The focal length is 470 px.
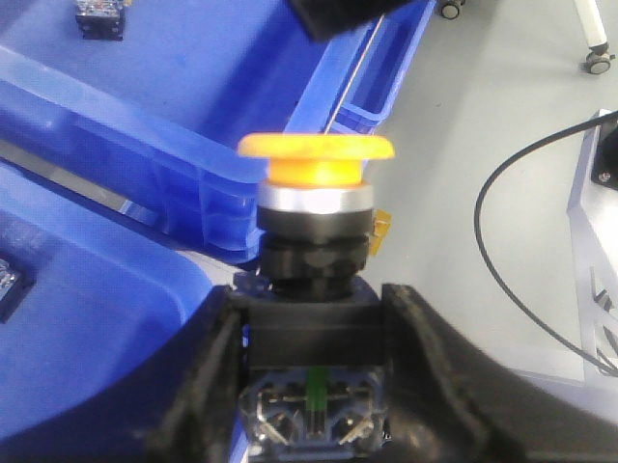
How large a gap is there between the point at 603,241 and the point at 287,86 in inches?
12.46

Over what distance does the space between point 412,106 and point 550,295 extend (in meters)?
0.65

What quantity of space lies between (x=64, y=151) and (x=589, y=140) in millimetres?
449

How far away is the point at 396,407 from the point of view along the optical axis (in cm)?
10.7

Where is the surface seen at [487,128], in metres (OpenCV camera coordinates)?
(0.527, -0.242, 1.414)

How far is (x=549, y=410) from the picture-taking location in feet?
0.23

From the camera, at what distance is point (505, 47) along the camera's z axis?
1.55m

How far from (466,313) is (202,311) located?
117.0cm

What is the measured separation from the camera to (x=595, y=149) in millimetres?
446

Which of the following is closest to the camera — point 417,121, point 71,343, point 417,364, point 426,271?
point 417,364

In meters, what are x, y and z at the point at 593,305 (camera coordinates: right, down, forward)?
(0.284, 0.095, 0.478)

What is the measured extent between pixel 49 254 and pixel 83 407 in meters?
0.28

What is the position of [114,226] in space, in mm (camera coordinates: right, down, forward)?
(-79, 7, 193)

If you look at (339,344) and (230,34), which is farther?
(230,34)

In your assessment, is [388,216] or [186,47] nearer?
[186,47]

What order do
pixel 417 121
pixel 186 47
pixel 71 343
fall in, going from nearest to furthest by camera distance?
pixel 71 343
pixel 186 47
pixel 417 121

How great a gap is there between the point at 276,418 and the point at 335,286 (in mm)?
34

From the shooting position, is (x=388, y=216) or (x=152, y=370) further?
(x=388, y=216)

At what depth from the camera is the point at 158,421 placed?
65mm

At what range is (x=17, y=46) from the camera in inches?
15.22

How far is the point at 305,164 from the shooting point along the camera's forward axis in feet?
0.35

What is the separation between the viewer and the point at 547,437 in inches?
2.45

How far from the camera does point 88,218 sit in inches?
7.59
